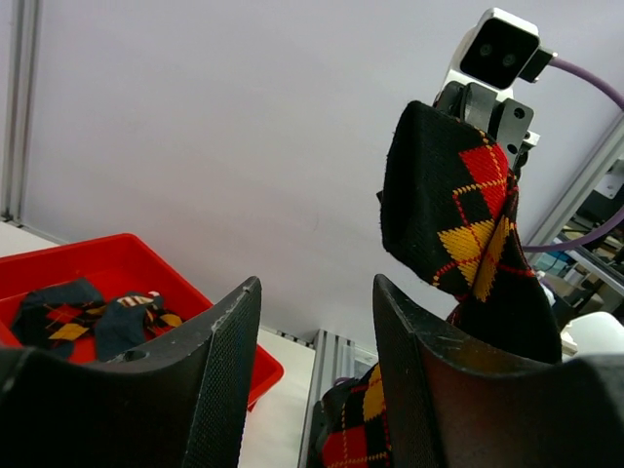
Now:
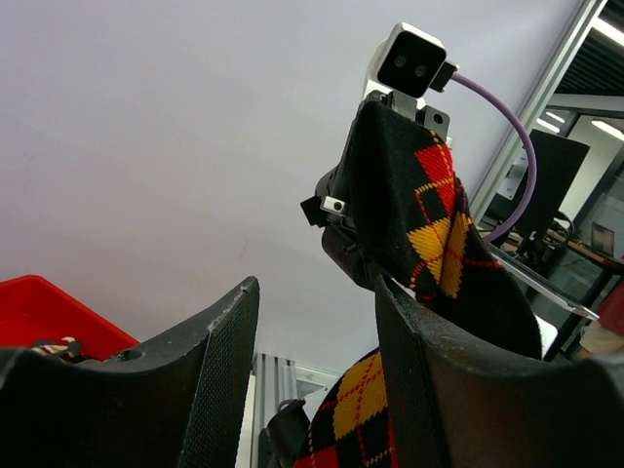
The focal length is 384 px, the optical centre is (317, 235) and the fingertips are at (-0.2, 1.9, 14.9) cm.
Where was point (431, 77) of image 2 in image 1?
[520, 66]
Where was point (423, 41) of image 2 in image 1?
[513, 28]
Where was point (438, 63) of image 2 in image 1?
[529, 52]
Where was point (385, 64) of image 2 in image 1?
[469, 53]
